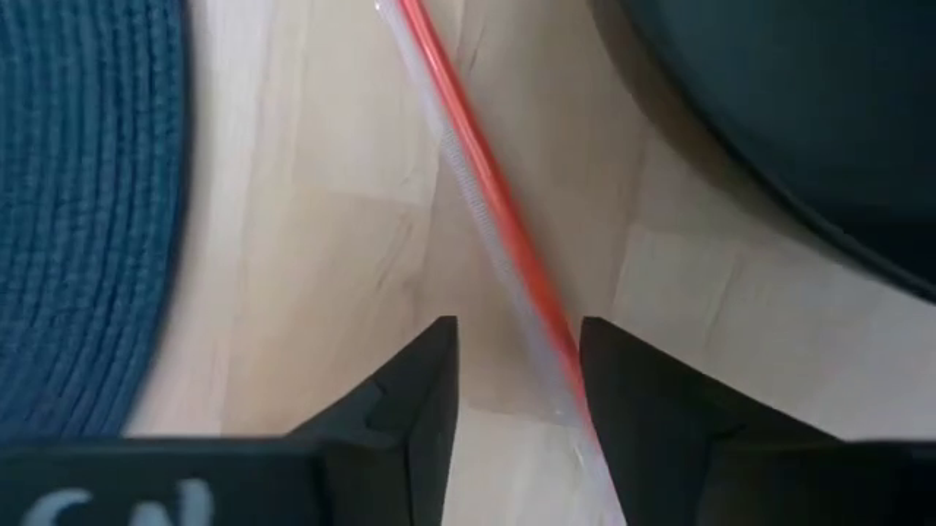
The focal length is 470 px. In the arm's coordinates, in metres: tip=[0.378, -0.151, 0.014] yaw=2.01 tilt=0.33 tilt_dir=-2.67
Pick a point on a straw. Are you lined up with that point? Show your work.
Straw: pixel (497, 219)
Going straight down, the gripper lands at: (504, 324)
Offset right in the picture: about -0.002 m
Offset up in the picture: about 0.028 m
Picture right, in the arm's axes = (cos(yaw), sin(yaw)) = (cos(2.01), sin(2.01)) = (-0.425, 0.905)
Picture up, in the arm's axes = (-sin(yaw), cos(yaw)) = (-0.905, -0.425)
Move = offset right * picture right + offset up * picture up = -0.002 * (-0.425, 0.905) + 0.028 * (-0.905, -0.425) = (-0.024, -0.014) m
Goal = tip + move = (0.378, -0.151) + (-0.024, -0.014) = (0.354, -0.165) m
Length of the move = sqrt((-0.024)^2 + (-0.014)^2) = 0.028 m
Lined up (within 0.02 m)? 0.028 >= 0.02, so no
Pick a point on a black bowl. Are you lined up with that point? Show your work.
Black bowl: pixel (819, 119)
Going straight down, the gripper lands at: (504, 324)
Offset right in the picture: about 0.074 m
Offset up in the picture: about 0.052 m
Picture right, in the arm's axes = (cos(yaw), sin(yaw)) = (cos(2.01), sin(2.01)) = (-0.425, 0.905)
Picture up, in the arm's axes = (-sin(yaw), cos(yaw)) = (-0.905, -0.425)
Move = offset right * picture right + offset up * picture up = 0.074 * (-0.425, 0.905) + 0.052 * (-0.905, -0.425) = (-0.079, 0.045) m
Goal = tip + move = (0.378, -0.151) + (-0.079, 0.045) = (0.299, -0.106) m
Length of the move = sqrt((-0.079)^2 + 0.045^2) = 0.091 m
Lined up (within 0.02 m)? 0.091 >= 0.02, so no
